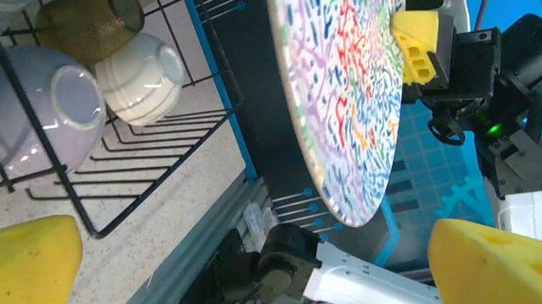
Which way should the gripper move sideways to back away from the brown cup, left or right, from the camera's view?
Right.
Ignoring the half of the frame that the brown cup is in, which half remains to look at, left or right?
Right.
